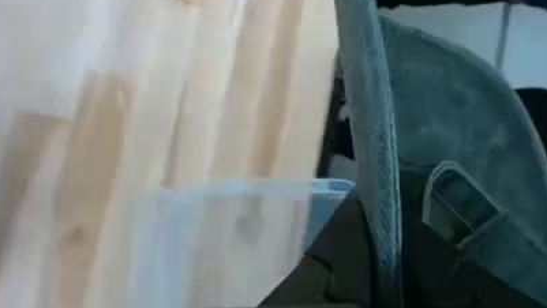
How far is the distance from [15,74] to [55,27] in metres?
0.051

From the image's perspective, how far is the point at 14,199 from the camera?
1.312 feet

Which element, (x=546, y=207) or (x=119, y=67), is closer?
(x=546, y=207)

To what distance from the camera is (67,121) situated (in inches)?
16.40

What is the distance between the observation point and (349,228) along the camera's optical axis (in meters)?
0.088

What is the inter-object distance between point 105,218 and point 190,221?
0.269ft

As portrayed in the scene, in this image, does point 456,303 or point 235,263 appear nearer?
point 456,303

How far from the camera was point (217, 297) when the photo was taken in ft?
1.653

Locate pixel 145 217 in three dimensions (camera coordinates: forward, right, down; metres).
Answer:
(0.457, -0.123, 0.062)

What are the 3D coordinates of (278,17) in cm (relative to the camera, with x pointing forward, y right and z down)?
(52.1, 0.8, -16.2)

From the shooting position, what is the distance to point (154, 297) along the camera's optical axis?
0.468 m

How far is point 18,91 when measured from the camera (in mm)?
396

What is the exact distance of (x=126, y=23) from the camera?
435 mm

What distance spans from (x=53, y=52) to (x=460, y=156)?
0.357 meters

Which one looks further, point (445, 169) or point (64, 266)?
point (64, 266)

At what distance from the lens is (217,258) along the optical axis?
1.642 feet

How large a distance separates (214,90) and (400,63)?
31.2cm
